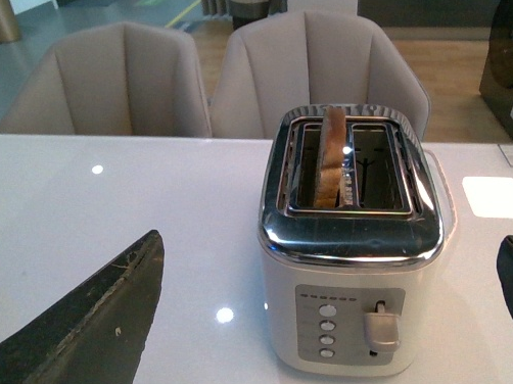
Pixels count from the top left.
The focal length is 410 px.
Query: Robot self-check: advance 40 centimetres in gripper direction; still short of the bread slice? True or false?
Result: false
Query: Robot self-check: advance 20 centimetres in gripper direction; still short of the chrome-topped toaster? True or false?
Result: false
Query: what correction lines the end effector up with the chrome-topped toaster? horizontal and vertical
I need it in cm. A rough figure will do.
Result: 3 right / 15 down
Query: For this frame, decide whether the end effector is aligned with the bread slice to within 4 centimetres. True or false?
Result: false
